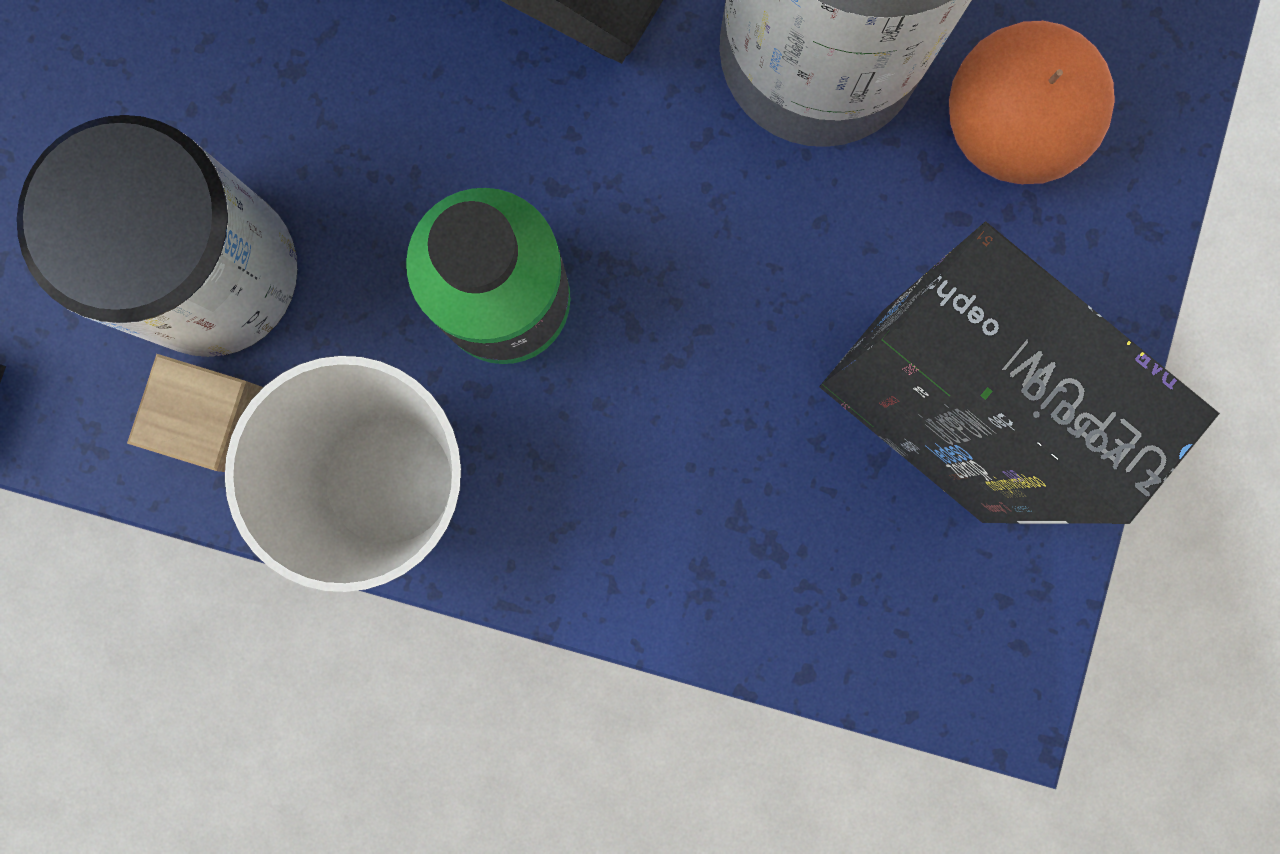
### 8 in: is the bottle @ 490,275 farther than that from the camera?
Yes.

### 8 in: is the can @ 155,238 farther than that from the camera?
Yes.

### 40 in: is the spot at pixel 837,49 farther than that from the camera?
No.

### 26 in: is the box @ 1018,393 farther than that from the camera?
No.

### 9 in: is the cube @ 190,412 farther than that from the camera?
Yes.

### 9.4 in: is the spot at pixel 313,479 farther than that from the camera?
Yes.

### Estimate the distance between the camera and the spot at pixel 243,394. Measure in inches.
22.1 in.

